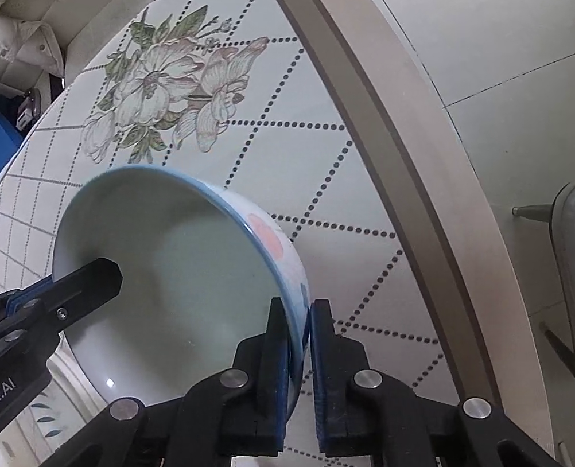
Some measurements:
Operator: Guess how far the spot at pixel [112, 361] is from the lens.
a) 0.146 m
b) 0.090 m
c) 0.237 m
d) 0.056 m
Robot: a
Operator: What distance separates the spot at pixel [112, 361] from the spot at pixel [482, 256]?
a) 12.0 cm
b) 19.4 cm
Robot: b
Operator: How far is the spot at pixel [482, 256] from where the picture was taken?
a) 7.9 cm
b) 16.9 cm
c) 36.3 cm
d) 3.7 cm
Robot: b
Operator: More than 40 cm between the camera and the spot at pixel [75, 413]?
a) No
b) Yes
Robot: a
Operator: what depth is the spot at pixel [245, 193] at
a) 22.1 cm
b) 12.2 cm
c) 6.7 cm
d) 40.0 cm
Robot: a
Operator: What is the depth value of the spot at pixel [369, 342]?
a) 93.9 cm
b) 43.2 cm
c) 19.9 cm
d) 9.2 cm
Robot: c
